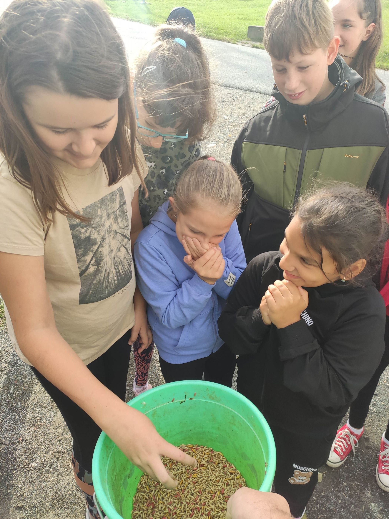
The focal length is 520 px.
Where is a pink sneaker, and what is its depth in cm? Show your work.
Position in the image: (343, 446)
Opposite edges: (331, 466), (351, 431)
Size in the image = √((351 - 331)² + (466 - 431)²) = 40 px
Actual size ≈ 14.1 cm
Depth = focal length · actual size / size in the image = 520 · 14.1 / 40 = 183.3 cm
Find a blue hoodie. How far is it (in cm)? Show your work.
Position in the image: (182, 290)
Opposite edges: (168, 201), (194, 358)
Size in the image = √((194 - 168)² + (358 - 201)²) = 159 px
Actual size ≈ 47.4 cm
Depth = focal length · actual size / size in the image = 520 · 47.4 / 159 = 155.0 cm
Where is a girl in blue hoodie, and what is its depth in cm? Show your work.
Position in the image: (193, 271)
Opposite edges: (185, 379), (200, 158)
Size in the image = √((200 - 185)² + (379 - 158)²) = 222 px
Actual size ≈ 65.1 cm
Depth = focal length · actual size / size in the image = 520 · 65.1 / 222 = 152.5 cm
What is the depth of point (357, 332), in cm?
129.9
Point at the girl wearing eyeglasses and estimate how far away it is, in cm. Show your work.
Position in the image: (168, 128)
Opposite edges: (140, 393), (179, 24)
Size in the image = √((179 - 140)² + (393 - 24)²) = 371 px
Actual size ≈ 112.9 cm
Depth = focal length · actual size / size in the image = 520 · 112.9 / 371 = 158.2 cm
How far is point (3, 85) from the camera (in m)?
1.04
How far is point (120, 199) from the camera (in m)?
1.39
